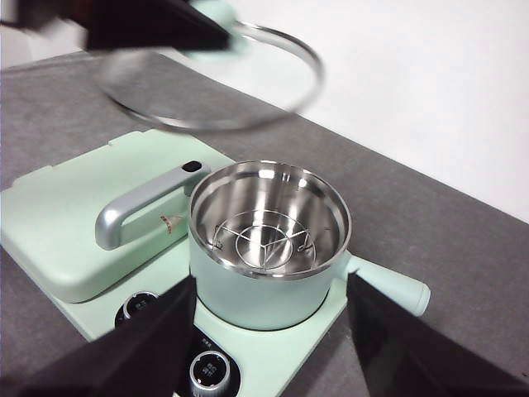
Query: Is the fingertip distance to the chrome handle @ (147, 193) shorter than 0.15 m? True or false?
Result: False.
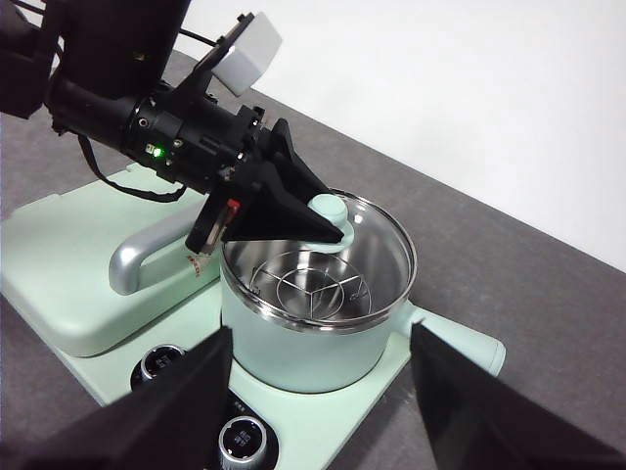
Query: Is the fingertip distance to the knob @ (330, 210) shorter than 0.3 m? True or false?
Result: True.
